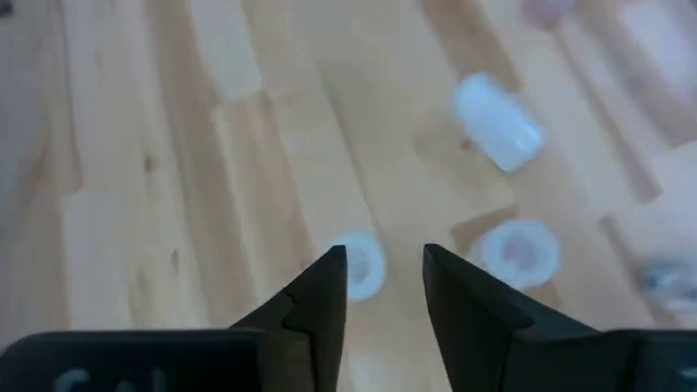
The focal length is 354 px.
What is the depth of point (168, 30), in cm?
29.6
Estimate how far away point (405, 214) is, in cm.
23.4
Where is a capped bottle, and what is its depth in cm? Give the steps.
Position in the image: (359, 265)
Endpoints: (355, 232), (372, 295)
Size in pixels = sqrt((372 - 355)**2 + (295 - 232)**2) = 65 px
Real size ~ 3.0 cm
Depth = focal length * real size / size in pixels = 354 * 3.0 / 65 = 16.3 cm
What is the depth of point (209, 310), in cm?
23.0
